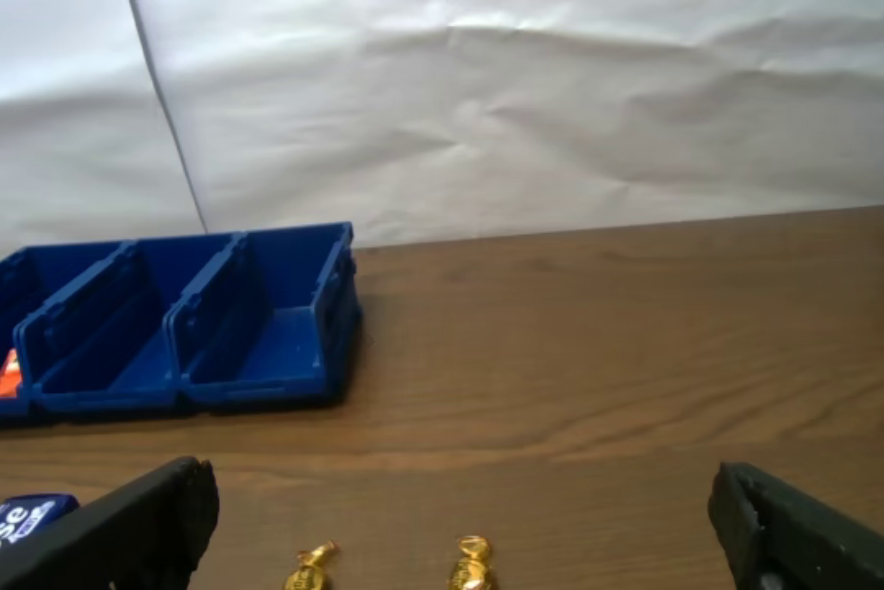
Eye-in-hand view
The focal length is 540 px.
Q1. For alignment with the blue tray at (120, 312), what lateral step should the arm take? I need it in cm.
A1. From here, 28.9 cm to the left.

Q2. The blue tray at (120, 312) is how far from the camera? I need it in cm.
A2. 43.3 cm from the camera.

